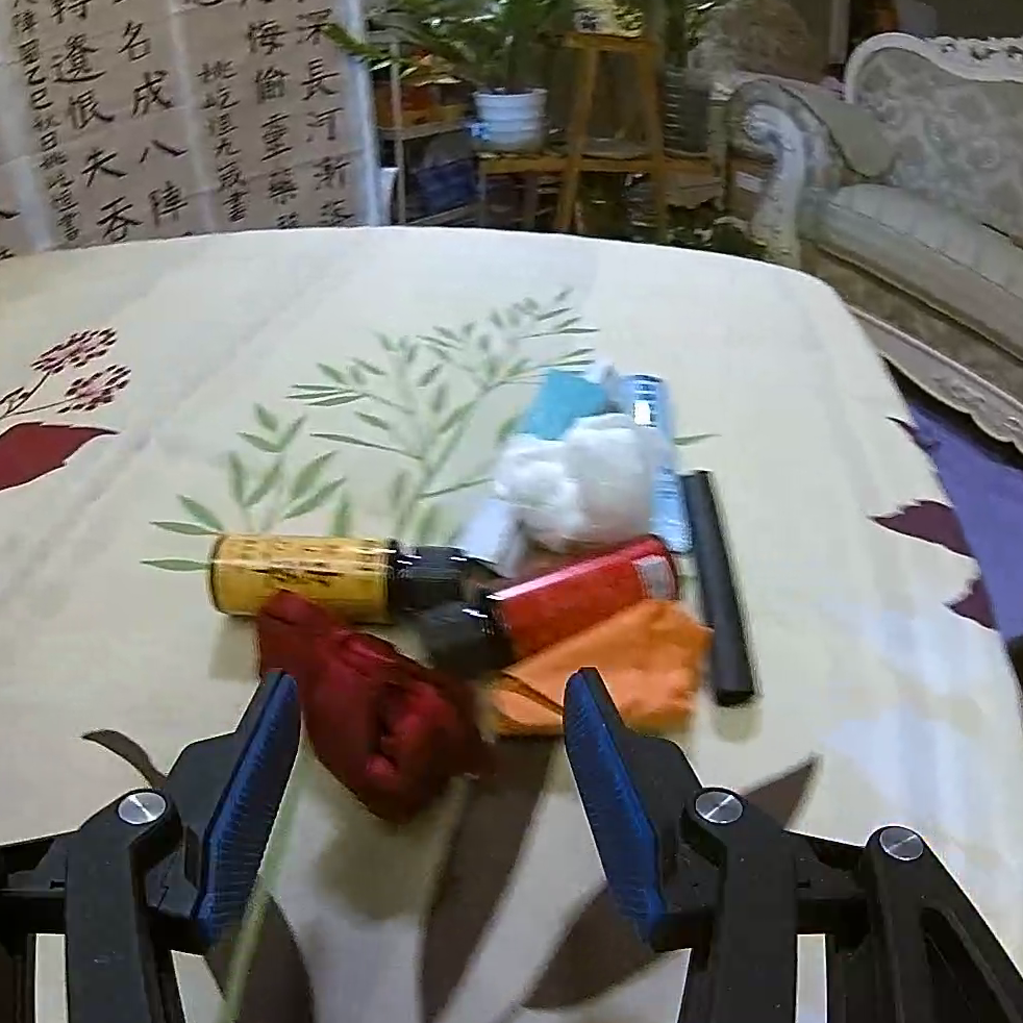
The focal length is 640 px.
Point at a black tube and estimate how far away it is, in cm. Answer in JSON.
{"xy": [718, 593], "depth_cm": 17.3}
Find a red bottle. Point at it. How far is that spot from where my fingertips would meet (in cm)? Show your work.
Where the fingertips would meet: pixel (439, 702), depth ≈ 12.9 cm
Red bottle: pixel (526, 617), depth ≈ 15.6 cm
Forward = object depth - fingertip depth = 15.6 - 12.9 = 2.7 cm
Right of the fingertips ≈ 2.2 cm
Down from the fingertips ≈ -1.4 cm
Total distance = √(forward² + right² + down²) = √(2.7² + 2.2² + (-1.4)²) = 3.8 cm
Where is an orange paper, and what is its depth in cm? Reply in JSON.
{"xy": [648, 650], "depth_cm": 15.2}
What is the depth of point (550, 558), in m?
0.19
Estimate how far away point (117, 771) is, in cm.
14.9
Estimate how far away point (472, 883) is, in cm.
12.8
